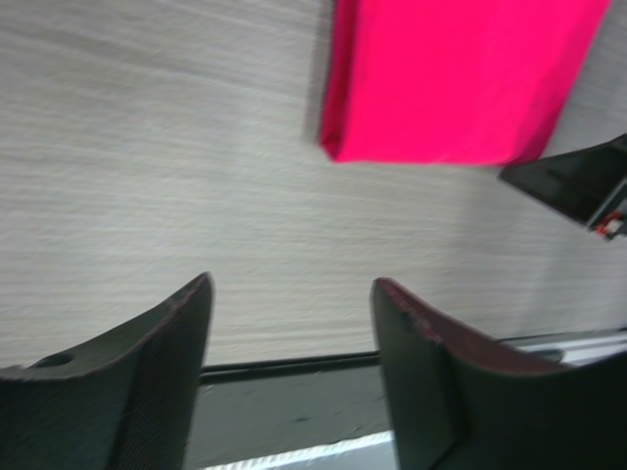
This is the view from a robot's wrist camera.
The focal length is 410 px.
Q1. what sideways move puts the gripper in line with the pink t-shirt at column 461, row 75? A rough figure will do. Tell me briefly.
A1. About 122 mm to the right, I think.

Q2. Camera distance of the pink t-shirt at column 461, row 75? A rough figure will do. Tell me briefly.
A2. Roughly 304 mm from the viewpoint.

